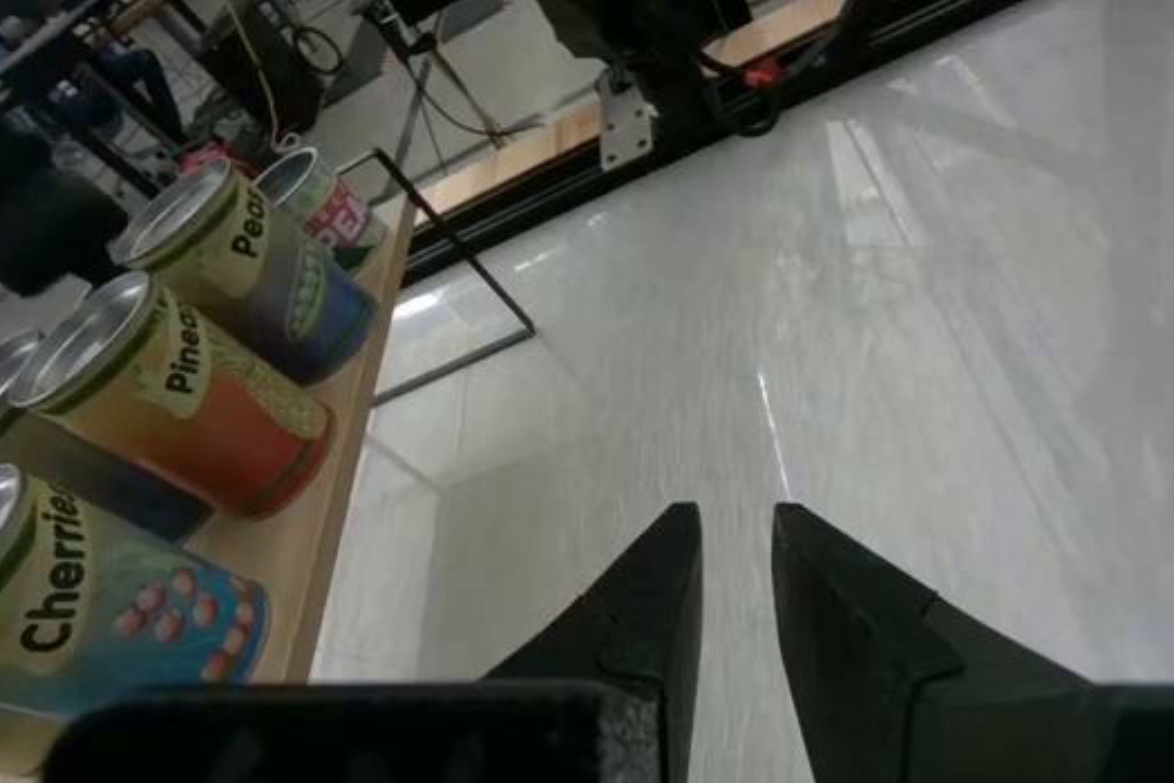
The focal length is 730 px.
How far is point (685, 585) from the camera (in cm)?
7.7
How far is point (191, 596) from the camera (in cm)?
25.7
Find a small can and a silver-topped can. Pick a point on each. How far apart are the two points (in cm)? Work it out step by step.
Small can: at (135, 376), depth ≈ 26.8 cm
Silver-topped can: at (298, 184), depth ≈ 38.7 cm
Difference in the image plane ≈ 10.8 cm
Depth difference = 38.7 − 26.8 = 11.9 cm
Straight-line distance = √(difference in the image plane² + depth difference²) = √(10.8² + 11.9²) = 16.1 cm
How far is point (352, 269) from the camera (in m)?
0.411
